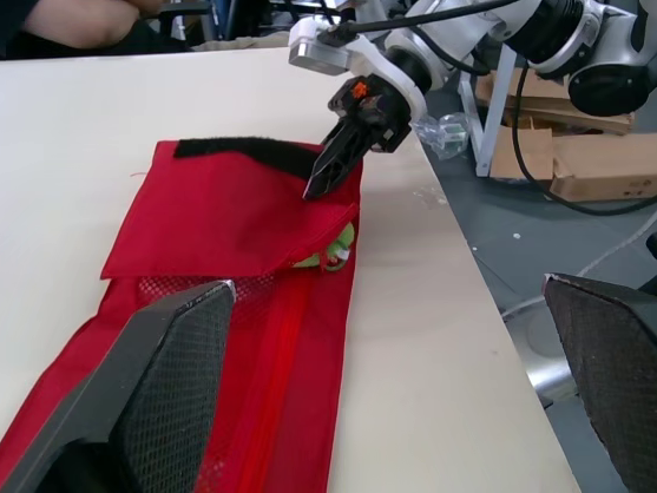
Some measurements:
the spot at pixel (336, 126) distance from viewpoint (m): 0.35
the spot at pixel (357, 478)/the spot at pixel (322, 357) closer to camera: spot at pixel (357, 478)
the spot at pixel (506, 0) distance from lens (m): 0.30
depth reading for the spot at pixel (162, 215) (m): 0.32
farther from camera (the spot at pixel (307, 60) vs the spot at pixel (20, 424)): spot at pixel (307, 60)
